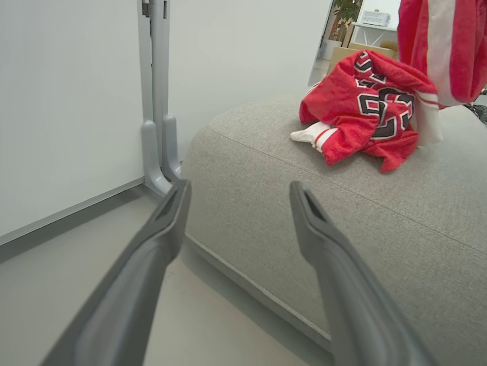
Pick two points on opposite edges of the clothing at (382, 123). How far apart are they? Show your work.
True size ≈ 14.7 cm
Opposite edges: (321, 80), (415, 147)
Apparent size = √((415 − 321)² + (147 − 80)²) = 115 px
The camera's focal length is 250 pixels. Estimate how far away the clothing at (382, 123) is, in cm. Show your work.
Depth = focal length × true size ÷ apparent size = 250 × 14.7 ÷ 115 = 32.0 cm
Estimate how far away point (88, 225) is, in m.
0.605
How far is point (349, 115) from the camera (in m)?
0.311
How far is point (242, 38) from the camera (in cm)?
77.4
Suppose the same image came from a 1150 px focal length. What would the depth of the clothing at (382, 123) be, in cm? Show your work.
Depth = focal length × true size ÷ apparent size = 1150 × 14.7 ÷ 115 = 147.0 cm
